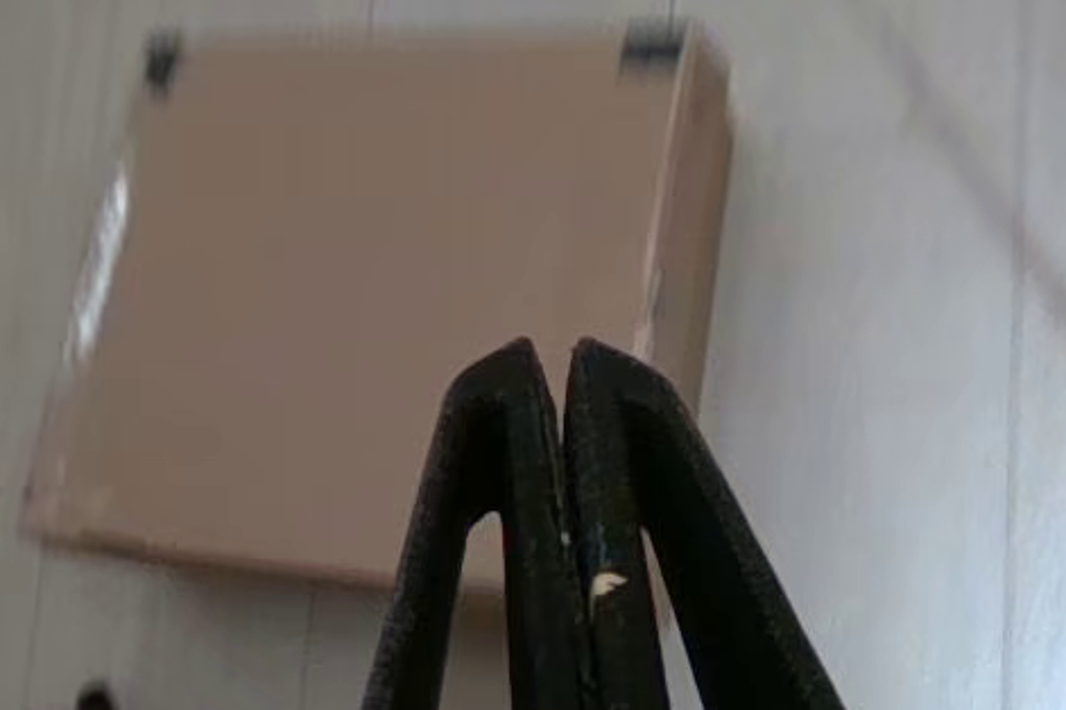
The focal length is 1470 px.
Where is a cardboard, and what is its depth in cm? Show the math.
Pixel: (394, 197)
Opposite edges: (346, 581), (414, 36)
Span in the image = sqrt((414 - 346)^2 + (581 - 36)^2) = 549 px
Actual span ≈ 30.7 cm
Depth = focal length * actual span / span in the image = 1470 * 30.7 / 549 = 82.2 cm
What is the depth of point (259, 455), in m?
0.794
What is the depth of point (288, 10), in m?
1.016
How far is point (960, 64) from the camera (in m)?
0.839
